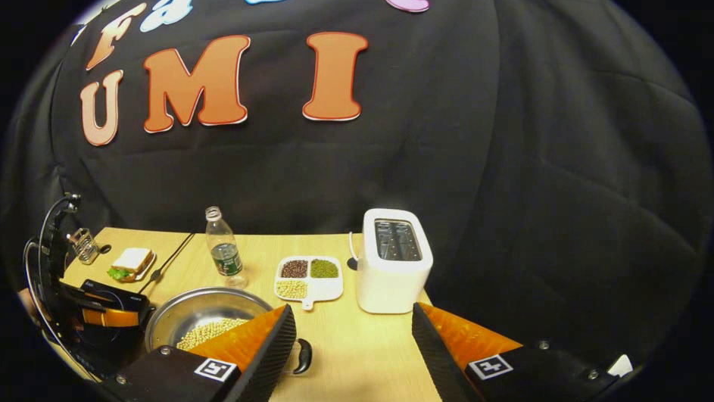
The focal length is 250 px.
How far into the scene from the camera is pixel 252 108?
61.7 centimetres

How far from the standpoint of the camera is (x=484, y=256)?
779mm

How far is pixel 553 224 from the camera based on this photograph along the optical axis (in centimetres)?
52.9

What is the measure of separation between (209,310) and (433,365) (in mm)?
448

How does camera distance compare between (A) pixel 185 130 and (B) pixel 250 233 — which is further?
(B) pixel 250 233

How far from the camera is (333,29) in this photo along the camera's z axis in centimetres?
53.4

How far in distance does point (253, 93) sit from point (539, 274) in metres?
1.05

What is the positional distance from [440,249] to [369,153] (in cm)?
51.8

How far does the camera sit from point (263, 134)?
0.67m

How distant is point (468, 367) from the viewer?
2.56 inches

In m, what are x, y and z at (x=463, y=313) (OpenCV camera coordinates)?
(0.442, 0.524, 0.830)

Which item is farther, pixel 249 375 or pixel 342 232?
pixel 342 232

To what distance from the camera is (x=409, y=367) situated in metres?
0.33

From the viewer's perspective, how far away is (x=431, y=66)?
63.7cm

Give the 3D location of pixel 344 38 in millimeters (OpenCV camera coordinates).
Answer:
(-34, -534, 553)

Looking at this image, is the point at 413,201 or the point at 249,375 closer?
the point at 249,375

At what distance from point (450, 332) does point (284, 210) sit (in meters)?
0.76

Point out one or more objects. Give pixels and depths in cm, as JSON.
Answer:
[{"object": "pot", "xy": [185, 307], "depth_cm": 33.5}]
